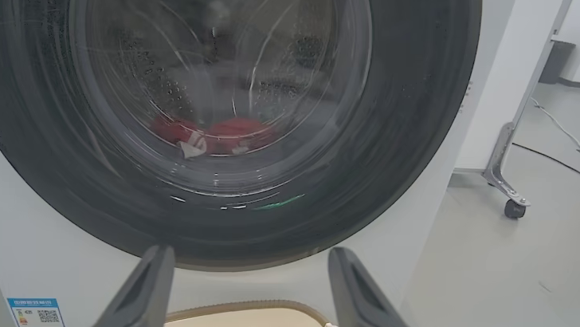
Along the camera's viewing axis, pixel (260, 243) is 17.0in out.
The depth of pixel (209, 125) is 19.5in.
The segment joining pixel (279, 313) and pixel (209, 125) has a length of 10.4in.
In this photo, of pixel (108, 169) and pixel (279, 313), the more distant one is pixel (279, 313).
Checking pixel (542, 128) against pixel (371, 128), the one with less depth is pixel (371, 128).
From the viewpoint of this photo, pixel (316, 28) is 16.5in away.
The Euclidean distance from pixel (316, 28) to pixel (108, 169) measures 10.3in.
